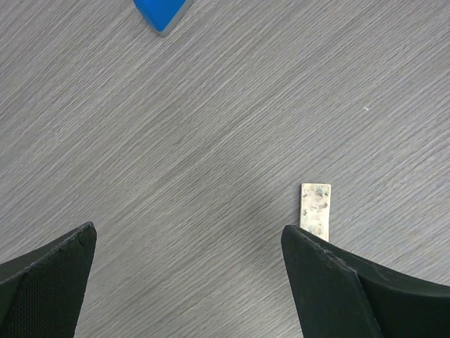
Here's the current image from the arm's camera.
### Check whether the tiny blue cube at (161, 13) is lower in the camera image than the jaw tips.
no

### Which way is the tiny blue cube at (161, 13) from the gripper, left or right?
left

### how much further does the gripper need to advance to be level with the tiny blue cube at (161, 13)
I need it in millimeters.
187mm

